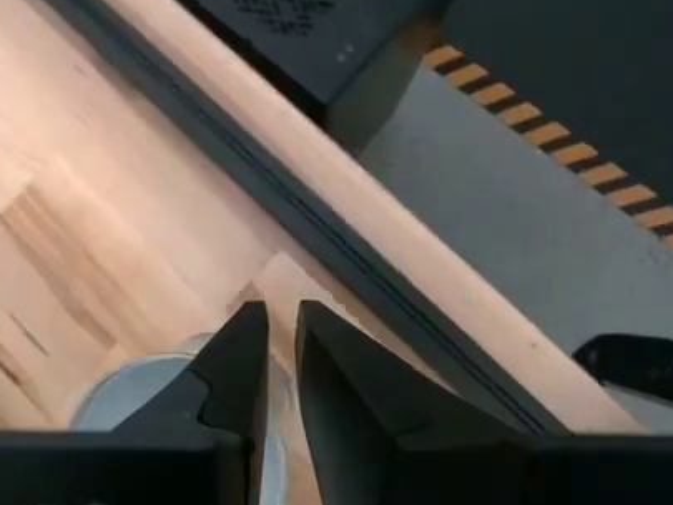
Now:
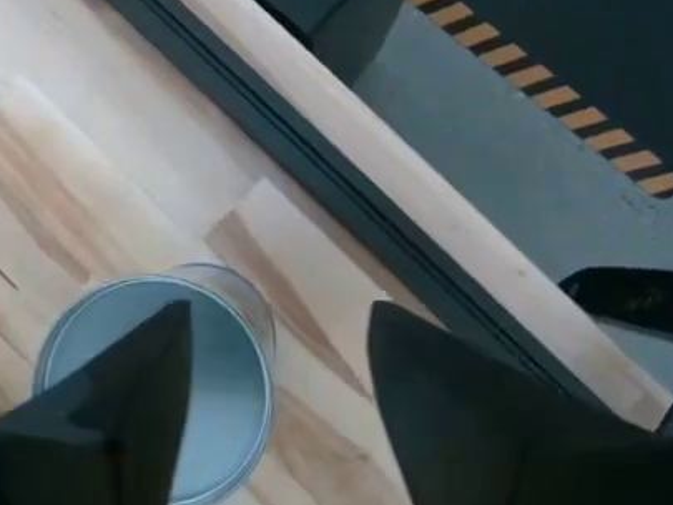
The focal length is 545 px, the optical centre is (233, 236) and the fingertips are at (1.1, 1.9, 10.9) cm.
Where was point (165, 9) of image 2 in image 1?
[191, 98]
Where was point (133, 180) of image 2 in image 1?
[161, 255]
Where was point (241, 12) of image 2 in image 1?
[262, 100]
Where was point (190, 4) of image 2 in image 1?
[213, 94]
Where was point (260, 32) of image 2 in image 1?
[277, 118]
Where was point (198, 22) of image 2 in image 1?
[221, 111]
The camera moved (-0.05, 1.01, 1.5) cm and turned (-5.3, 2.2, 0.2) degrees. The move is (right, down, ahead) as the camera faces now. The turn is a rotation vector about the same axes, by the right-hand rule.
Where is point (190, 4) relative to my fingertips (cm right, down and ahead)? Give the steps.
Same point in image 1: (213, 94)
Lens distortion: small
Corrected for the turn = (213, 94) rotated by (5.3, -2.2, -0.2) degrees = (190, 38)
Disparity in y = 38 - 4 = 34 px
Pixels from centre = 38 - 236 = -198 px
Depth = (focal length × move down - pixels from centre × move ahead) / disparity = (545 × 1.01 - (-198) × 1.5) / 34 = (550.45 - (-297)) / 34 = 847.45 / 34 = 24.9 cm
Right of the camera = (x - centre x) × depth / focal length = (190 - 233) × 24.9 / 545 = -2.0 cm
Down from the camera = (y - centre y) × depth / focal length = (4 - 236) × 24.9 / 545 = -10.6 cm
Offset = (right, down, depth) - fingertips = (-2.0, -10.6, 24.9) - (1.1, 1.9, 10.9) = (-3.1, -12.5, 14.0) cm
Between the fingers? no
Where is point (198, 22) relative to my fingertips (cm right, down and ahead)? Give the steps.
Same point in image 1: (221, 111)
Lens distortion: small
Corrected for the turn = (221, 111) rotated by (5.3, -2.2, -0.2) degrees = (199, 56)
Disparity in y = 56 - 22 = 34 px
Pixels from centre = 56 - 236 = -180 px
Depth = (focal length × move down - pixels from centre × move ahead) / disparity = (545 × 1.01 - (-180) × 1.5) / 34 = (550.45 - (-270)) / 34 = 820.45 / 34 = 24.1 cm
Right of the camera = (x - centre x) × depth / focal length = (198 - 233) × 24.1 / 545 = -1.5 cm
Down from the camera = (y - centre y) × depth / focal length = (22 - 236) × 24.1 / 545 = -9.5 cm
Offset = (right, down, depth) - fingertips = (-1.5, -9.5, 24.1) - (1.1, 1.9, 10.9) = (-2.6, -11.4, 13.2) cm
Between the fingers? no
